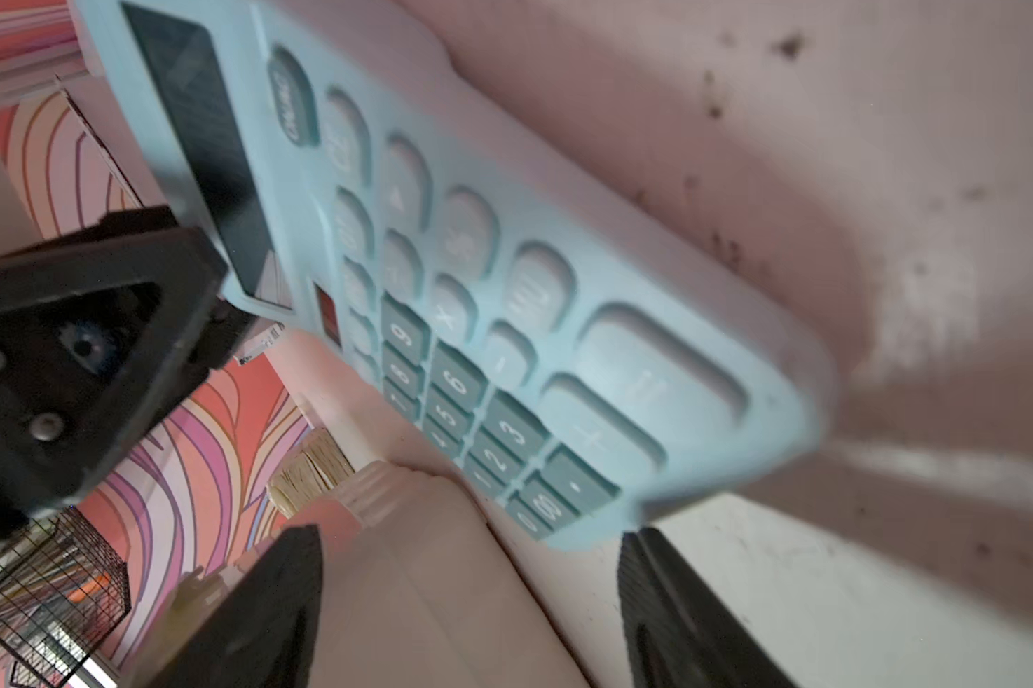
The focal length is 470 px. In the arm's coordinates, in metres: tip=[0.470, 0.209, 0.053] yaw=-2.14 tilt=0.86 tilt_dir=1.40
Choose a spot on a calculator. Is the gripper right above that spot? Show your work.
Calculator: at (484, 275)
Where the gripper would land: (541, 494)
Error right in the image ≈ -0.019 m
Error up in the image ≈ 0.050 m
Image right, in the arm's axes = (cos(yaw), sin(yaw)) = (cos(-2.14), sin(-2.14)) = (-0.539, -0.842)
Image up, in the arm's axes = (-sin(yaw), cos(yaw)) = (0.842, -0.539)
Move = error right * image right + error up * image up = -0.019 * (-0.539, -0.842) + 0.050 * (0.842, -0.539) = (0.052, -0.011) m
Target = tip + move = (0.470, 0.209) + (0.052, -0.011) = (0.522, 0.198) m
Distance to move = sqrt(0.052^2 + (-0.011)^2) = 0.053 m
Lined up (within 0.02 m)? 0.053 >= 0.02, so no
